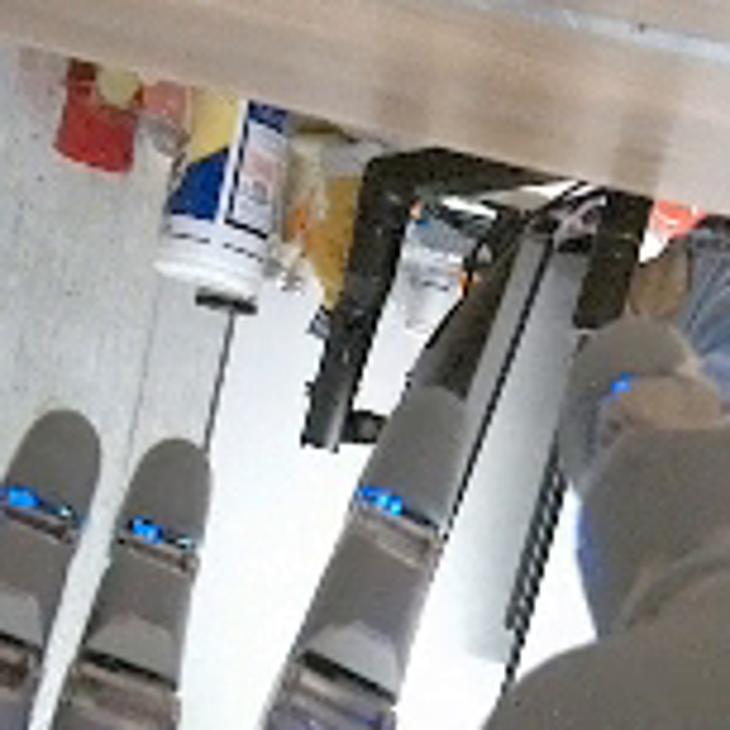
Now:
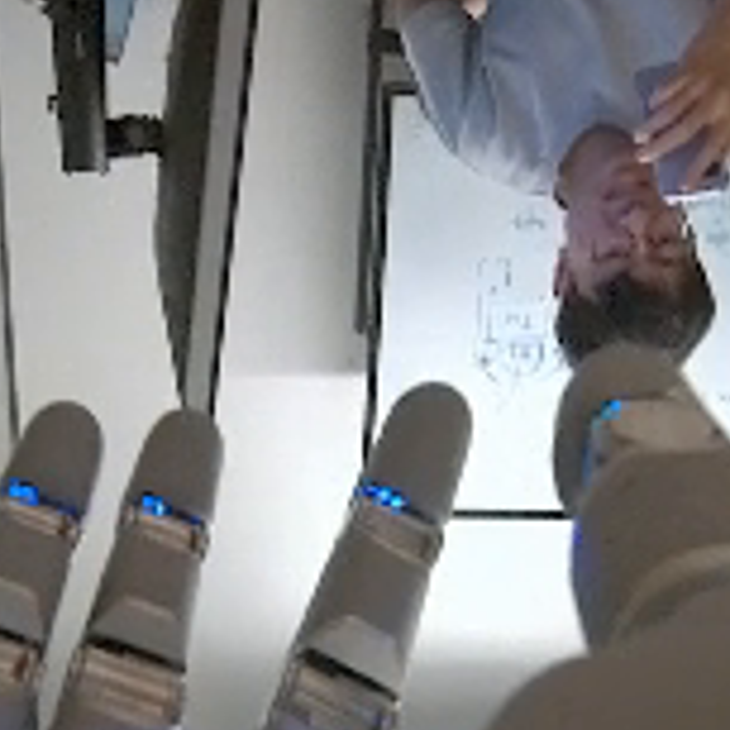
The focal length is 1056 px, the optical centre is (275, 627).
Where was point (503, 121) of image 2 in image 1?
hidden
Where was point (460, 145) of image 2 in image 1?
hidden
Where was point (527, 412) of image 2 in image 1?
out of view
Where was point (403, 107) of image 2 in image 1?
hidden
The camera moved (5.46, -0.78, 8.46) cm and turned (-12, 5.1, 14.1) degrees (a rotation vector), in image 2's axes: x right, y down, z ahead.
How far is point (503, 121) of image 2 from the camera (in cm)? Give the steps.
Match in image 1: hidden, so can't triangulate
Depth ≈ 132.3 cm
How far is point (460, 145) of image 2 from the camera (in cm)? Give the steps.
Match in image 1: hidden, so can't triangulate
Depth ≈ 137.6 cm
